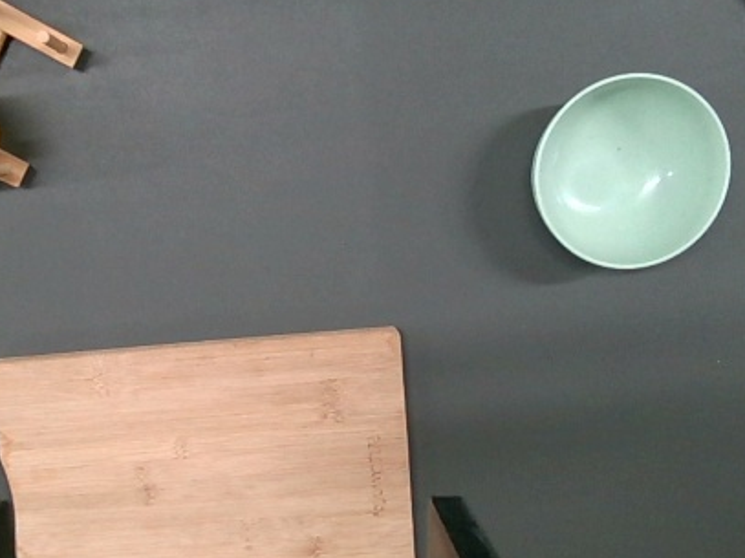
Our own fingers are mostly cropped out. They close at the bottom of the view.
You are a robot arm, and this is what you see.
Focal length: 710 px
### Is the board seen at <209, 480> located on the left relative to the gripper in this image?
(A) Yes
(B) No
A

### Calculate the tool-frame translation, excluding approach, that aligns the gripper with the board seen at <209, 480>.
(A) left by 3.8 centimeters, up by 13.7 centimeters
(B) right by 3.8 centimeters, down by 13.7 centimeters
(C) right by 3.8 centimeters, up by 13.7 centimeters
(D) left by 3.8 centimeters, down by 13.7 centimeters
D

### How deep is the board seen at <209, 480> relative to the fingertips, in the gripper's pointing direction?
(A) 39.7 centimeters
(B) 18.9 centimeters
A

